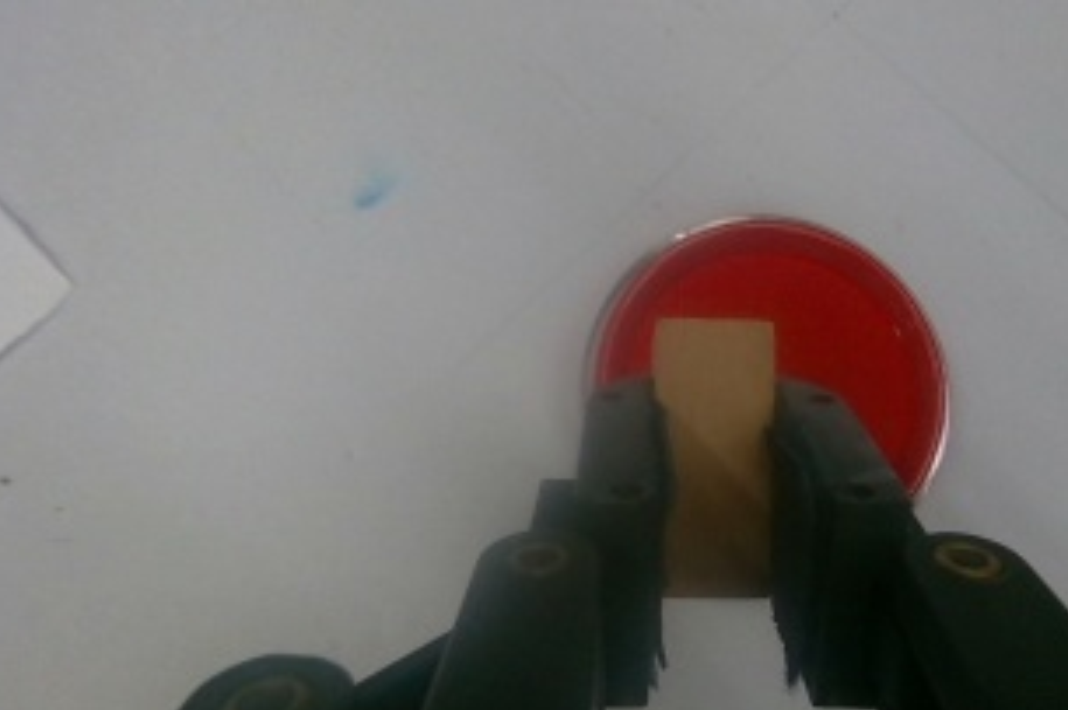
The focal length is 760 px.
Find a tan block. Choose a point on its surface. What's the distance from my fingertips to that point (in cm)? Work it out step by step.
Where the fingertips would meet: at (706, 463), depth ≈ 11.2 cm
Tan block: at (712, 442), depth ≈ 10.1 cm
Forward = object depth - fingertip depth = 10.1 - 11.2 = -1.1 cm
Right of the fingertips ≈ 0.0 cm
Down from the fingertips ≈ -0.3 cm
Distance = √(forward² + right² + down²) = √((-1.1)² + 0.0² + (-0.3)²) = 1.1 cm
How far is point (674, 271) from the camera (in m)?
0.167
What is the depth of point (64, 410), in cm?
16.8
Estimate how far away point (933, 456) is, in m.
0.164
